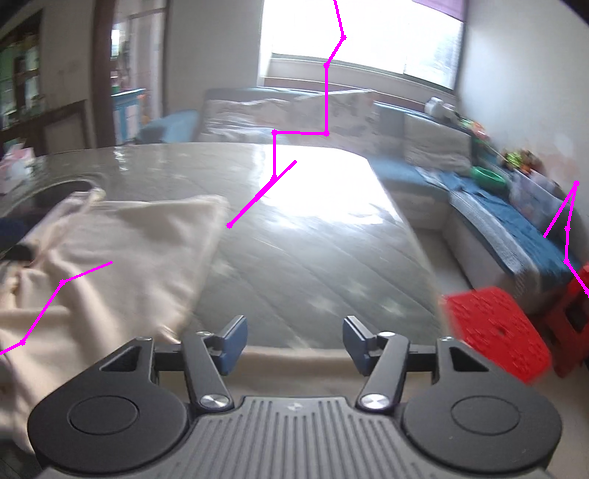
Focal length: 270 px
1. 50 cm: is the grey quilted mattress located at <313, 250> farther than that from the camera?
No.
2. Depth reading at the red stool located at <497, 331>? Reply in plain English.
Around 44.2 cm.
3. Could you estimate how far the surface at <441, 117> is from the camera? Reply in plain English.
176.0 cm or so.
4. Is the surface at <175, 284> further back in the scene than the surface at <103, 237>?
No.
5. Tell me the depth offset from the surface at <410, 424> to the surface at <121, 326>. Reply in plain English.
11.9 cm, approximately.
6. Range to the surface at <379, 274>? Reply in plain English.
Somewhere near 25.8 cm.
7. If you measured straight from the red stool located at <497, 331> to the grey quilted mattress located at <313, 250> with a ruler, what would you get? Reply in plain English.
Best guess: 46.6 cm.
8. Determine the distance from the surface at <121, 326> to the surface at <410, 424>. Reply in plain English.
Approximately 19.5 cm.
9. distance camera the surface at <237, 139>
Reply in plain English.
The depth is 156.0 cm.
